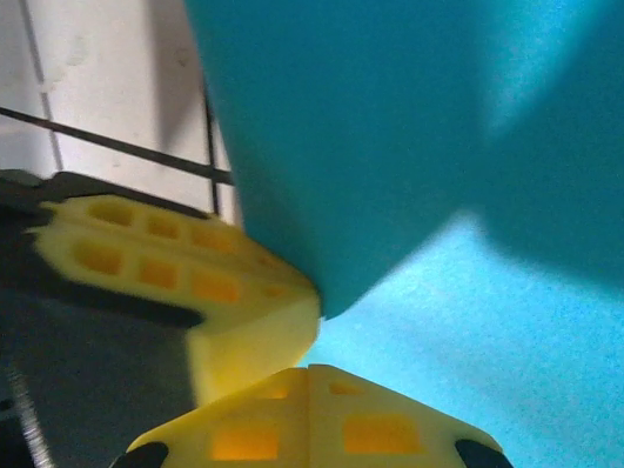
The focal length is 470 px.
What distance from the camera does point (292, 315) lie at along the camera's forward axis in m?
0.105

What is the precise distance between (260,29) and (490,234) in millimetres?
64

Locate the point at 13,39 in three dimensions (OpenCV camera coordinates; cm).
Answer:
(-12.0, -7.8, 17.9)

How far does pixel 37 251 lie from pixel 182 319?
0.030 m

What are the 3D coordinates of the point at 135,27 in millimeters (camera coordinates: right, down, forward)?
(-50, -58, 127)

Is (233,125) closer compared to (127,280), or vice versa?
(127,280)

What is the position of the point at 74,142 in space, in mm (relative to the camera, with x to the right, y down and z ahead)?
(-91, -35, 174)

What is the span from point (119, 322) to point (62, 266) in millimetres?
16

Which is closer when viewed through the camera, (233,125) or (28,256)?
(28,256)

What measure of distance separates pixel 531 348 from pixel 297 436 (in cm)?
4.7

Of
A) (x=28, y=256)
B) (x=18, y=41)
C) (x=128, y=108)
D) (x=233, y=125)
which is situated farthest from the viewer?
(x=18, y=41)

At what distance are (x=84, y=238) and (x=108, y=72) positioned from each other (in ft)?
0.244

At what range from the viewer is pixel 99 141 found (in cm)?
16.2

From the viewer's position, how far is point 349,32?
3.40 inches

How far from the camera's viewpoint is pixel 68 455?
0.297 feet

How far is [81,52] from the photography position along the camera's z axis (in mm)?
149

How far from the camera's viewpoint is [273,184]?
113 millimetres

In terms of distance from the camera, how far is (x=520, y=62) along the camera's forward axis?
0.230 ft

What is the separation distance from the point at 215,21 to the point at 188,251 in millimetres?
54

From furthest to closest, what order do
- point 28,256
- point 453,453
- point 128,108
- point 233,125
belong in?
1. point 128,108
2. point 233,125
3. point 28,256
4. point 453,453

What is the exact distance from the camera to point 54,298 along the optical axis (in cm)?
7.6

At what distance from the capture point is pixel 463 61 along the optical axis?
7.5 cm

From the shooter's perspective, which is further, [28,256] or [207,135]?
[207,135]
